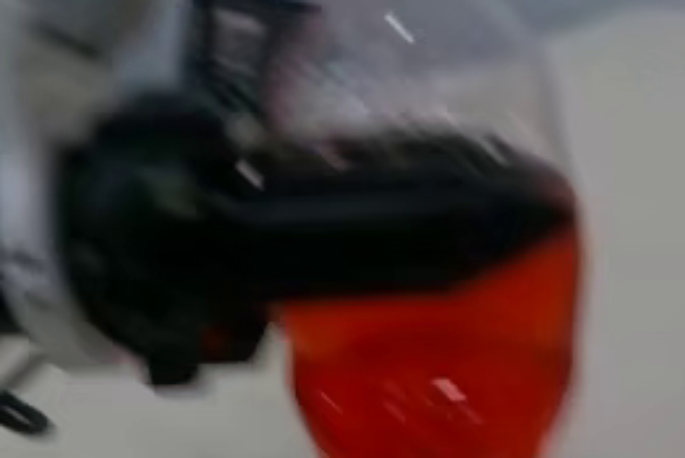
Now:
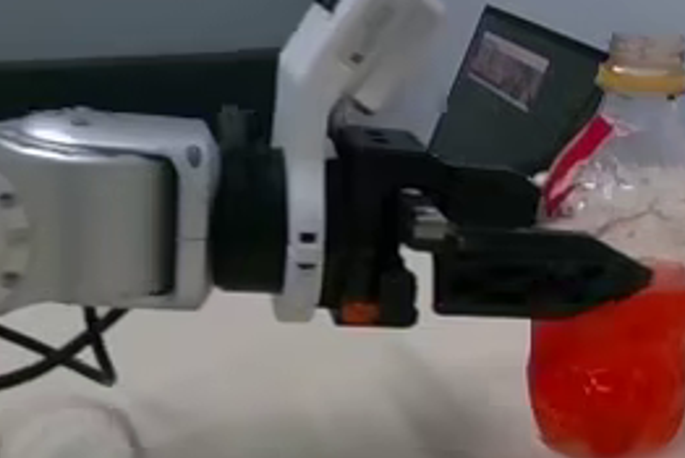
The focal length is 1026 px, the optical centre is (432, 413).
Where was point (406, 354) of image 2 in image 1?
hidden
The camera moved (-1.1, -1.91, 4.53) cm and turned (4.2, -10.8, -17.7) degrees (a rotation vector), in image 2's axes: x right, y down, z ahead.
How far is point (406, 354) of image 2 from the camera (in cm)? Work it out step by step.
In image 1: hidden, so can't triangulate
Estimated depth ~ 46.6 cm
